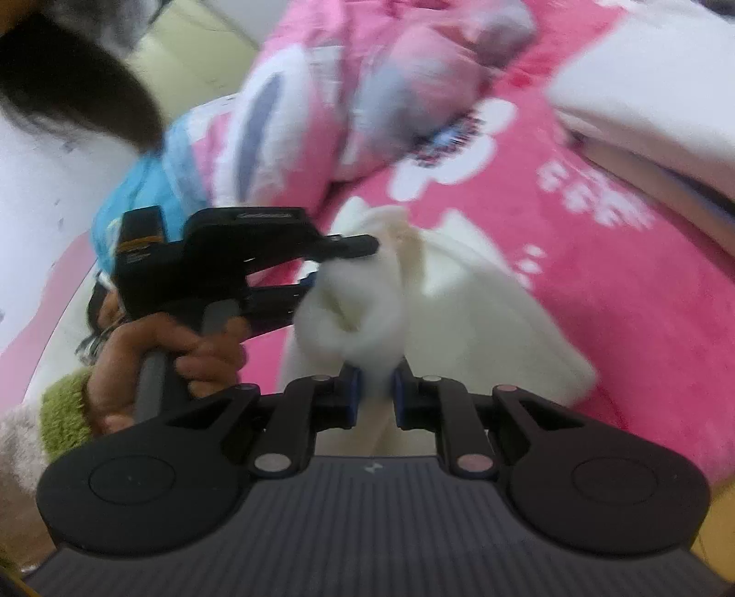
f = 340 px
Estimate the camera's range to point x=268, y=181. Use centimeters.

49.7 centimeters

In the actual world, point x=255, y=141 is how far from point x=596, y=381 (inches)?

20.7 inches

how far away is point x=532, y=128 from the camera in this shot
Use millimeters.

333 millimeters

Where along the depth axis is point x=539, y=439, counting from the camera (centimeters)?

6.1 centimeters

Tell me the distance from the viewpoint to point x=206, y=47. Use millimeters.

1493 millimeters

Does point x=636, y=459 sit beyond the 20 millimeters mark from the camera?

yes

